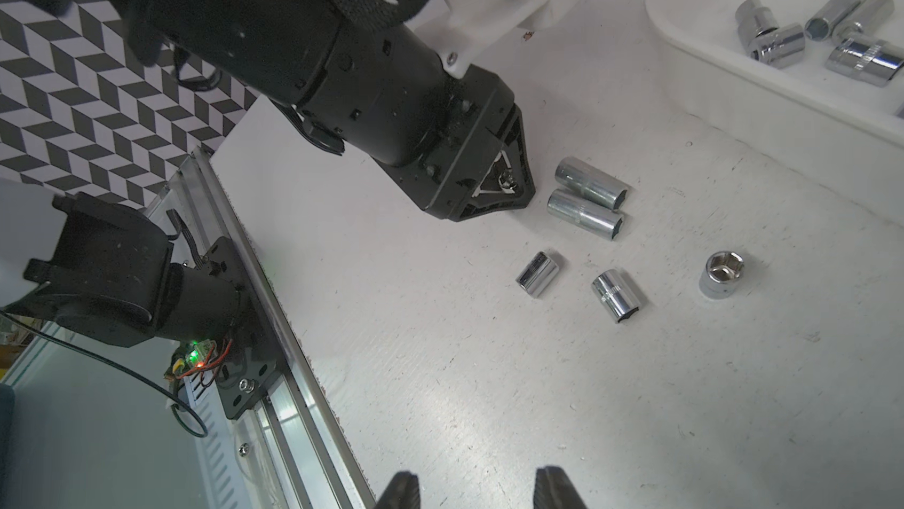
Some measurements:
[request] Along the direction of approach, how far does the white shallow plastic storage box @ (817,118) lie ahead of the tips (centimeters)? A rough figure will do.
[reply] About 10cm.
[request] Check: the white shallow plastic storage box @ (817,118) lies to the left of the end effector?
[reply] No.
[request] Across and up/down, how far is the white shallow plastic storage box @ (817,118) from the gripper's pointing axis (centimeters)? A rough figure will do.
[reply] Right 15cm and up 8cm.
